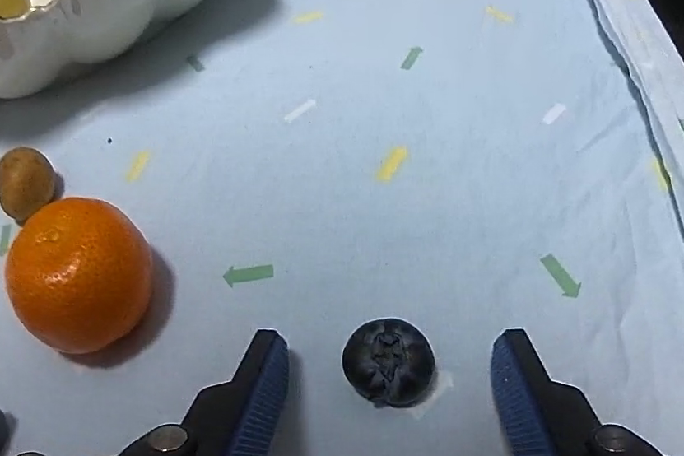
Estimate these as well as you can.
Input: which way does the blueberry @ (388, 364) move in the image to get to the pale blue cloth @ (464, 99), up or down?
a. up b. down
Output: a
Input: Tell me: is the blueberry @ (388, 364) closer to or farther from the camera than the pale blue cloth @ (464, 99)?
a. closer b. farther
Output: a
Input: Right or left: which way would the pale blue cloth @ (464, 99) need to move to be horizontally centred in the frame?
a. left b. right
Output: a
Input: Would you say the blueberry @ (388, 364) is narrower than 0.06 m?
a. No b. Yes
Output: b
